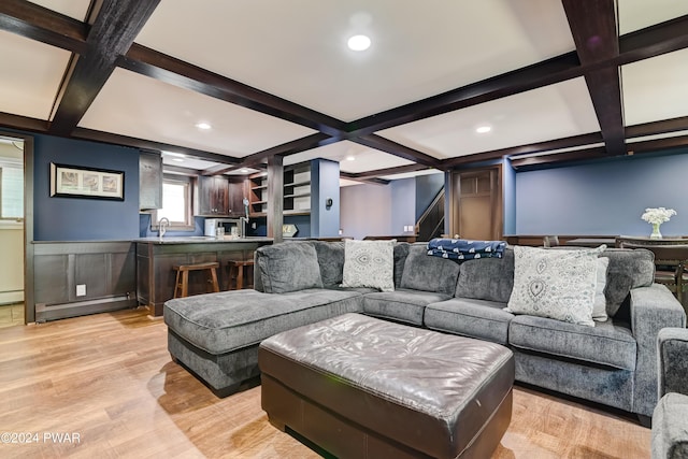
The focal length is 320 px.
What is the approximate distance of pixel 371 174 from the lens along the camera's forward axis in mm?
7086

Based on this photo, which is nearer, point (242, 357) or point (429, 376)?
point (429, 376)

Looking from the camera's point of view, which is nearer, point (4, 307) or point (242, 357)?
point (242, 357)

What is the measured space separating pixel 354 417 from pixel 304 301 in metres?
1.32

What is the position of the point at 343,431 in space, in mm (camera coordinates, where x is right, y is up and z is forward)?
(-2, -836, 1316)

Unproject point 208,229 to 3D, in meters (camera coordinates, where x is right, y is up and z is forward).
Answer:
(-3.08, 0.00, 7.20)

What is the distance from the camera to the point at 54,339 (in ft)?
10.0

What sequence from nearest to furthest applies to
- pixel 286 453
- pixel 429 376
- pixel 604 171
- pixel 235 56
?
pixel 429 376
pixel 286 453
pixel 235 56
pixel 604 171

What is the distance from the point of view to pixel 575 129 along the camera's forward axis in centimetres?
425

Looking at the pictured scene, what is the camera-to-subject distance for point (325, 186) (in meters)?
5.85

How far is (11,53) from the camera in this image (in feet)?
7.70

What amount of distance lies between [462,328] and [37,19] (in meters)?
3.28

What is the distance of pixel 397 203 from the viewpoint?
797 centimetres

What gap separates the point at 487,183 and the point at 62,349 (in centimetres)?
631

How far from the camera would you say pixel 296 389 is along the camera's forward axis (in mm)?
1479

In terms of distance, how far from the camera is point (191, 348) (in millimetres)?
2156

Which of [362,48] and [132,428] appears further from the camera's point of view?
[362,48]

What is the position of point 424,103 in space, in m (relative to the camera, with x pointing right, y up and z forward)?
(0.81, 1.27, 3.20)

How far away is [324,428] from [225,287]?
3.63m

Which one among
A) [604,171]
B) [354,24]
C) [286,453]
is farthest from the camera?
[604,171]

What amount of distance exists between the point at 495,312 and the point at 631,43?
2003mm

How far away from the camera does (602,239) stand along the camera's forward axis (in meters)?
5.00

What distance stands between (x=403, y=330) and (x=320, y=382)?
2.01ft
